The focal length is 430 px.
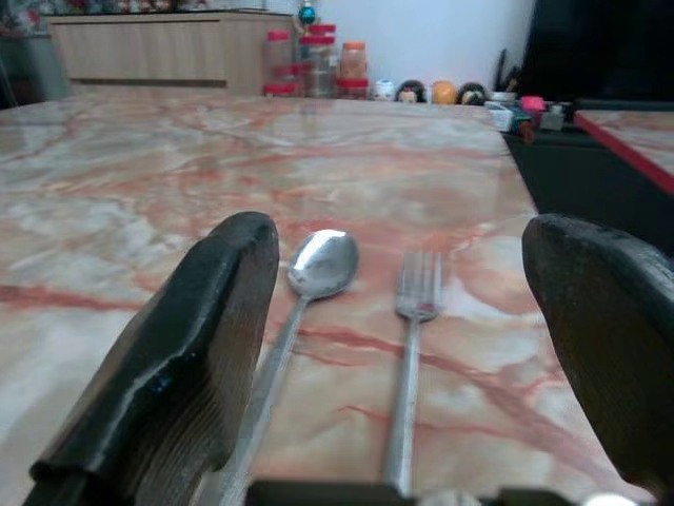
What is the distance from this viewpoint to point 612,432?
7.3cm

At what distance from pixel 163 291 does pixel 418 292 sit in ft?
0.640

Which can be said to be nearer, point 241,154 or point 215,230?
point 215,230

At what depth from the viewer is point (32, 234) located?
320 millimetres

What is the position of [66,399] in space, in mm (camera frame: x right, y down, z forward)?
(-114, 63, 180)

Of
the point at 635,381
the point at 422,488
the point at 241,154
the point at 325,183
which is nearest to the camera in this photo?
the point at 635,381

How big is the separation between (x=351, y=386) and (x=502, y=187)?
302 millimetres

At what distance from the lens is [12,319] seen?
228 millimetres

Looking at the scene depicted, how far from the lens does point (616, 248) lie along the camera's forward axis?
0.073 meters

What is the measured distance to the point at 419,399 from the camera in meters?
0.179

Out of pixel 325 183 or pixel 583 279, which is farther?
pixel 325 183

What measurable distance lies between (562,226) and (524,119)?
1.319m

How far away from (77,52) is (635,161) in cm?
146.6

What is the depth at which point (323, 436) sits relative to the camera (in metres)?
0.163

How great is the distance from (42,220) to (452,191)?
0.355m

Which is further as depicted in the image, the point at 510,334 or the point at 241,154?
the point at 241,154

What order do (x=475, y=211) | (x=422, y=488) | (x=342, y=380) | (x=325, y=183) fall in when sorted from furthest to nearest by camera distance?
(x=325, y=183) > (x=475, y=211) > (x=342, y=380) > (x=422, y=488)

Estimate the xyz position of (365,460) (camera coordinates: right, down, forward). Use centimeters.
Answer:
(1.1, 7.6, 15.4)

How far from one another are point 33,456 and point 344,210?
26.0 centimetres

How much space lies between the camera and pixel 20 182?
0.424m

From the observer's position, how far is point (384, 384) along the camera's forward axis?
18.7cm

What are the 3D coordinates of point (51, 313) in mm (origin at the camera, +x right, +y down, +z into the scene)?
(-157, 35, 233)

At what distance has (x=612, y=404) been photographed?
72 mm
